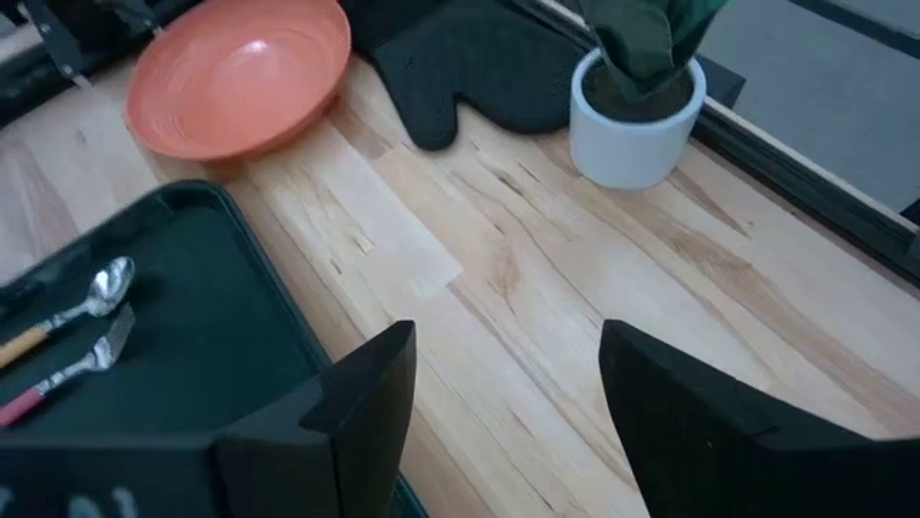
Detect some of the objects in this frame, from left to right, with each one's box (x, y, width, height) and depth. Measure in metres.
- metal spoon: [0, 256, 135, 112]; 0.405 m
- dark green tray: [0, 181, 331, 259]; 0.389 m
- metal fork: [0, 304, 135, 122]; 0.391 m
- orange plate: [126, 0, 225, 161]; 0.529 m
- black oven mitt: [344, 0, 240, 150]; 0.468 m
- white plant pot: [569, 49, 137, 141]; 0.361 m
- green plant: [579, 0, 148, 102]; 0.273 m

